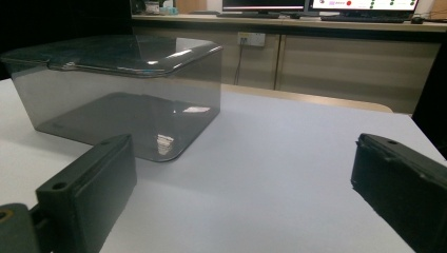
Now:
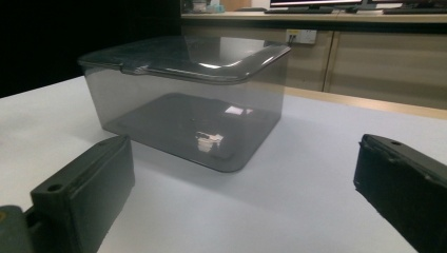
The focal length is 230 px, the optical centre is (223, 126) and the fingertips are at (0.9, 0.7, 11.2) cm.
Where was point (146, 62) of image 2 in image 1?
[75, 58]
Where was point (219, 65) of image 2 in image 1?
[148, 60]
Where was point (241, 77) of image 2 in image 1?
[168, 70]
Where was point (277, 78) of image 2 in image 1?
[214, 75]
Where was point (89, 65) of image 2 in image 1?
[13, 62]
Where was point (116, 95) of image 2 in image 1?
[47, 93]
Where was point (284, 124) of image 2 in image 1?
[223, 118]
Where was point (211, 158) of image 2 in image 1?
[147, 150]
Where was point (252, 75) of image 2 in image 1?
[179, 68]
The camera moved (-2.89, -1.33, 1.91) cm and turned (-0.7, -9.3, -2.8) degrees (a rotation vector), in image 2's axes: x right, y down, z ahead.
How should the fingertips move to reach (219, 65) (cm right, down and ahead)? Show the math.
Match in image 1: (148, 60)
Lens distortion: small
Corrected for the turn = (148, 60) rotated by (0.7, 9.3, 2.8) degrees = (191, 57)
Parallax in x = 191 - 219 = -28 px
Pixels from centre = 191 - 223 = -32 px
Depth = (focal length × move right - pixels from centre × move ahead) / parallax = (230 × (-2.89) - (-32) × 1.91) / (-28) = (-664.7 - (-61.12)) / (-28) = -603.58 / (-28) = 21.6 cm
Right of the camera = (x - centre x) × depth / focal length = (219 - 223) × 21.6 / 230 = -0.4 cm
Down from the camera = (y - centre y) × depth / focal length = (65 - 126) × 21.6 / 230 = -5.7 cm
Offset = (right, down, depth) - fingertips = (-0.4, -5.7, 21.6) - (0.9, 0.7, 11.2) = (-1.3, -6.4, 10.4) cm
Between the fingers? no
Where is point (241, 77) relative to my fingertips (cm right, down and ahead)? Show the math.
Match in image 1: (168, 70)
Lens distortion: small
Corrected for the turn = (168, 70) rotated by (0.7, 9.3, 2.8) degrees = (209, 67)
Parallax in x = 209 - 241 = -32 px
Pixels from centre = 209 - 223 = -14 px
Depth = (focal length × move right - pixels from centre × move ahead) / parallax = (230 × (-2.89) - (-14) × 1.91) / (-32) = (-664.7 - (-26.74)) / (-32) = -637.96 / (-32) = 19.9 cm
Right of the camera = (x - centre x) × depth / focal length = (241 - 223) × 19.9 / 230 = 1.6 cm
Down from the camera = (y - centre y) × depth / focal length = (77 - 126) × 19.9 / 230 = -4.2 cm
Offset = (right, down, depth) - fingertips = (1.6, -4.2, 19.9) - (0.9, 0.7, 11.2) = (0.7, -4.9, 8.7) cm
Between the fingers? no
